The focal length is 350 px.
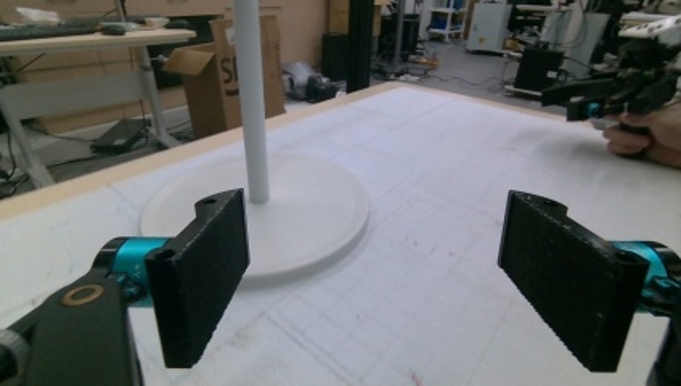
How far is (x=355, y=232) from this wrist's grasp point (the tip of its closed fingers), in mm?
189

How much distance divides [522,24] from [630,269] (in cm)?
603.5

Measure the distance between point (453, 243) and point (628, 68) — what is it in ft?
1.196

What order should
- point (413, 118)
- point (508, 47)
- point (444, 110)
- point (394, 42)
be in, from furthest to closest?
point (508, 47) > point (394, 42) > point (444, 110) > point (413, 118)

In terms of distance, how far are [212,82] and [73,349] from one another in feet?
6.332

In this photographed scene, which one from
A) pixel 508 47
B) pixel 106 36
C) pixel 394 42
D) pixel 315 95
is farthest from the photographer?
pixel 508 47

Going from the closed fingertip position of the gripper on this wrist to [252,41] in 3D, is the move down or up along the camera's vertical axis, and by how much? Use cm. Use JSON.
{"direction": "up", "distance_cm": 12.2}

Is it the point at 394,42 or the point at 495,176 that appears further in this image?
the point at 394,42

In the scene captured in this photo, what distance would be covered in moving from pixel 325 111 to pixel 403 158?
214 millimetres

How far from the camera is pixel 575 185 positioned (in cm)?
40.7

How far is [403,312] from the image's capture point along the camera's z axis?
0.242m

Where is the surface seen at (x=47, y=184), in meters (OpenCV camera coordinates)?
(-1.260, -0.039, 1.485)

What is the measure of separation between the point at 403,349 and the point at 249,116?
21.2 centimetres

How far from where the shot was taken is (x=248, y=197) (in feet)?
1.122

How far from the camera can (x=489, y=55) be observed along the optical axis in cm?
517.4

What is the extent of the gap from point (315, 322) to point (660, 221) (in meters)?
0.363

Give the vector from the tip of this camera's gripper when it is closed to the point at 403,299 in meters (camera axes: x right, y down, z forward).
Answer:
(0.036, 0.069, 0.137)

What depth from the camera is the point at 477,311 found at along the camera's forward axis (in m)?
0.244

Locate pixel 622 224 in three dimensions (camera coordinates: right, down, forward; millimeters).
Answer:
(278, 31, 341)

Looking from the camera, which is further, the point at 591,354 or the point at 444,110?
the point at 444,110

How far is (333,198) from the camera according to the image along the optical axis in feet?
1.131

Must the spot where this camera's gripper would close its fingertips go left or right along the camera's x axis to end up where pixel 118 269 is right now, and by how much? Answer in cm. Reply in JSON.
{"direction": "left", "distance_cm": 5.7}

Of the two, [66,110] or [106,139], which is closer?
[66,110]

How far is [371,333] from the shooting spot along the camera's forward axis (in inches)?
8.88

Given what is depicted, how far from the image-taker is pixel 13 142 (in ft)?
6.489

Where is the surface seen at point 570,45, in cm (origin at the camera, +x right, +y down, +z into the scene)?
(211.7, -135.5, 318.0)

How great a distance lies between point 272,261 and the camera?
0.266m
